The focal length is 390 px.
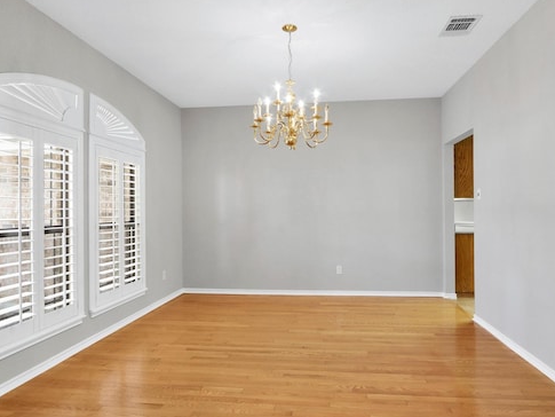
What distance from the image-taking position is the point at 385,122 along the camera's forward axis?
5.79 meters

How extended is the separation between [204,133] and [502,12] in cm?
427

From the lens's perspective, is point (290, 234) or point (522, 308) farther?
point (290, 234)

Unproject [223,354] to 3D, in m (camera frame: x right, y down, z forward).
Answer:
(-0.48, 1.30, 3.51)

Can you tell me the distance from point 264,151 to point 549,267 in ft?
13.3

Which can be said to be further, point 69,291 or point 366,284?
point 366,284

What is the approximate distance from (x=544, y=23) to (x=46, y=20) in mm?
3945

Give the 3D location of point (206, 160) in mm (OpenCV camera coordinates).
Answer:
(-1098, -738, 6184)

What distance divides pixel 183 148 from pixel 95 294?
9.60 feet

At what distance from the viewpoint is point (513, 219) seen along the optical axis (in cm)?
353

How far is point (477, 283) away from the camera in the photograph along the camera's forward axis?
173 inches

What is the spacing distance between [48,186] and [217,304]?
9.19 feet

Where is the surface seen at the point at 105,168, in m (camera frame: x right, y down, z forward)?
(-1.79, -0.41, 4.19)

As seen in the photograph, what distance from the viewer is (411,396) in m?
2.64

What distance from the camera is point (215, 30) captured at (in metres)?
3.53

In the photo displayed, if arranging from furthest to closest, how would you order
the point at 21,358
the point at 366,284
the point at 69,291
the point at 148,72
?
the point at 366,284 → the point at 148,72 → the point at 69,291 → the point at 21,358

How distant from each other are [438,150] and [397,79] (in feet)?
4.62

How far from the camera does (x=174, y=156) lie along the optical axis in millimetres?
5937

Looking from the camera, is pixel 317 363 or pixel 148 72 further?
pixel 148 72

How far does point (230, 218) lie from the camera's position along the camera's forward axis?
612cm

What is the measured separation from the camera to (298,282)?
598 centimetres

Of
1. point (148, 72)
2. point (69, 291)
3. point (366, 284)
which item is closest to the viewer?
point (69, 291)

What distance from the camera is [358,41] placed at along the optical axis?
3.76 m
